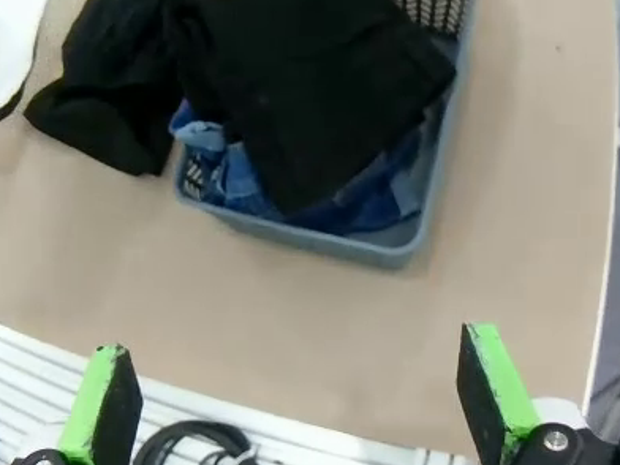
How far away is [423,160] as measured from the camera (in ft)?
1.93

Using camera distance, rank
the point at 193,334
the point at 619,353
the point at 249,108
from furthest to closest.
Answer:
the point at 619,353 > the point at 193,334 > the point at 249,108

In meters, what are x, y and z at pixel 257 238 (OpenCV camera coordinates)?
(-0.055, 0.006, 0.600)

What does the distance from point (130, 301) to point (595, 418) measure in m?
1.21

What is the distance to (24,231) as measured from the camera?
65.2cm

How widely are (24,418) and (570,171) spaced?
2.583 feet

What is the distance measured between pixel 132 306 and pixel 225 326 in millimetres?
110

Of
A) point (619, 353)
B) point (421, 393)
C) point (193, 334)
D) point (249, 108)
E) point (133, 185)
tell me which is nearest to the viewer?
point (249, 108)

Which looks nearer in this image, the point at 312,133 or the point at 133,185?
the point at 312,133

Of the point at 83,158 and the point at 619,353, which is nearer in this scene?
the point at 83,158

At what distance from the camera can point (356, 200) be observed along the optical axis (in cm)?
54.7

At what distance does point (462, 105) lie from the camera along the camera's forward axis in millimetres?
601

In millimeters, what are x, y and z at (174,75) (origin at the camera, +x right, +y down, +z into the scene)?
(-155, -178, 628)

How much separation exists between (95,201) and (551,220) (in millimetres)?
506

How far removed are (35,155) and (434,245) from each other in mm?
500

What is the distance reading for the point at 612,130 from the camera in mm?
566

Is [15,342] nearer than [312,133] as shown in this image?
No

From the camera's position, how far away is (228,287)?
59.3cm

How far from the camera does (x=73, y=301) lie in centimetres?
61.9

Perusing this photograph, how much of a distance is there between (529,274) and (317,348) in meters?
0.22

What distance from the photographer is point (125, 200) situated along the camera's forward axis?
0.64 metres

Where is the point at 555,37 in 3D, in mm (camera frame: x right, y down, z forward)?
(287, -226, 604)

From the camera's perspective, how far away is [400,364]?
0.55 m
